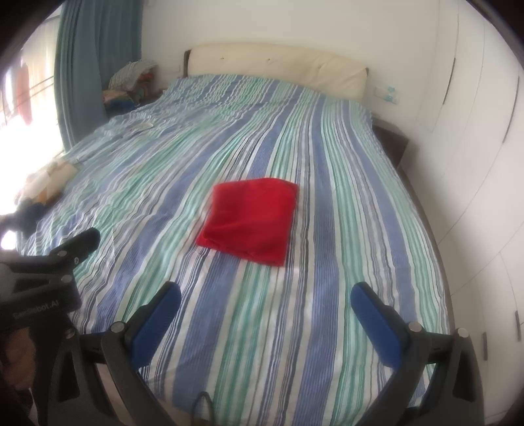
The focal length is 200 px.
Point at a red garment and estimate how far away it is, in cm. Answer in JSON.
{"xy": [249, 220], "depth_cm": 41.1}
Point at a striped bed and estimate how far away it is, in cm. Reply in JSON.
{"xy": [262, 343], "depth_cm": 29.0}
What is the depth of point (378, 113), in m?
1.456
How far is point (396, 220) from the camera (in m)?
0.492
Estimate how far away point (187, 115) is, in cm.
100.3
